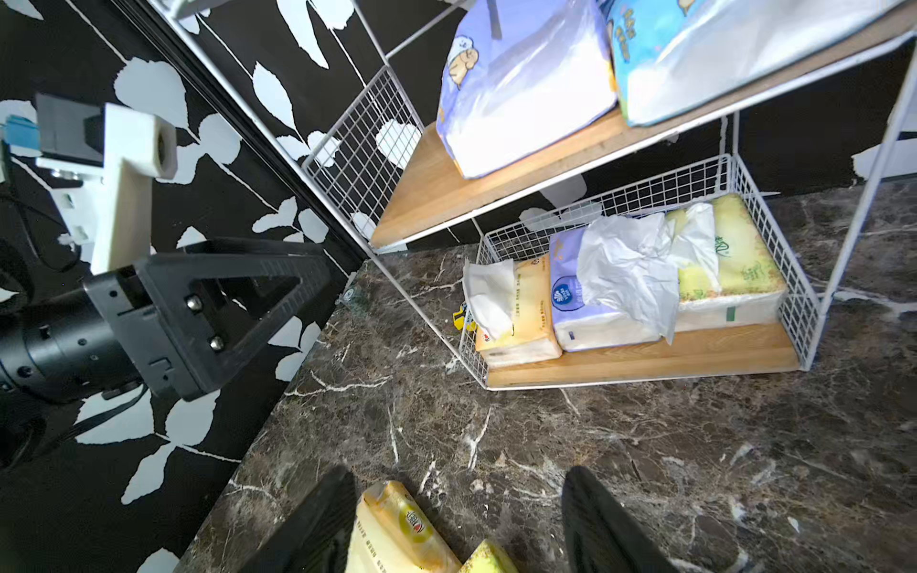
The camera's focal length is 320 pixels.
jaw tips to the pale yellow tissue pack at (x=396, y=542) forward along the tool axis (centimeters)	11.6
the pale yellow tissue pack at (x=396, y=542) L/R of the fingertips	left
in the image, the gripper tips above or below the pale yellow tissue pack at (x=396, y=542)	above
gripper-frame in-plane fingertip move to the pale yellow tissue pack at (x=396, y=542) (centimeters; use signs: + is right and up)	[-5.7, -25.3]
